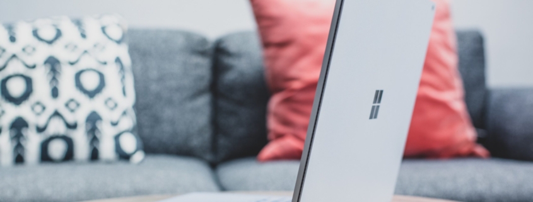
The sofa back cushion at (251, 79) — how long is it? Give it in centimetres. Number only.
74.4

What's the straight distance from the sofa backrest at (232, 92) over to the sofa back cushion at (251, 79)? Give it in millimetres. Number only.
65

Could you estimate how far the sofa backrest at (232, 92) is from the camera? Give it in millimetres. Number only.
1559

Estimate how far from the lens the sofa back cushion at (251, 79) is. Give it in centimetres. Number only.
155.5

